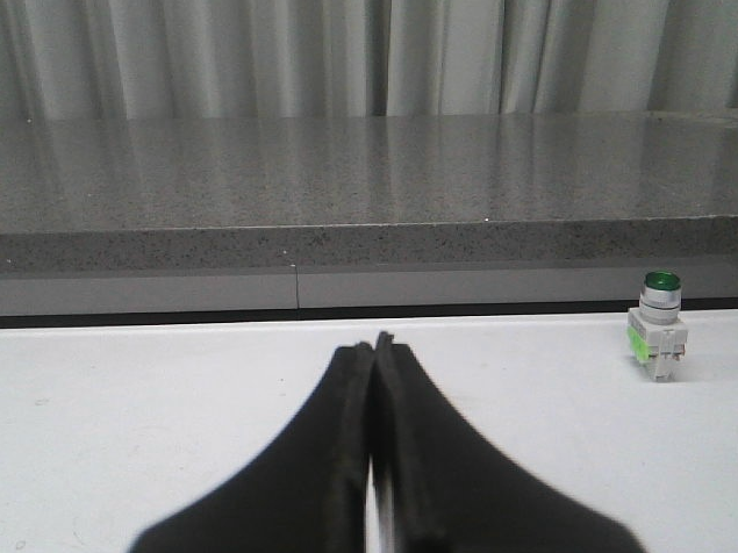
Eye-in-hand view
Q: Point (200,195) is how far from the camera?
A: ~60.6 centimeters
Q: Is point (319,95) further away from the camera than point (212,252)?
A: Yes
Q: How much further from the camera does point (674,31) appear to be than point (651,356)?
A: ~66.5 centimeters
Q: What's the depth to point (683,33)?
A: ~111.5 centimeters
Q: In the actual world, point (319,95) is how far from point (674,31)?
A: ~70.8 centimeters
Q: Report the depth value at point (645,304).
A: ~43.1 centimeters
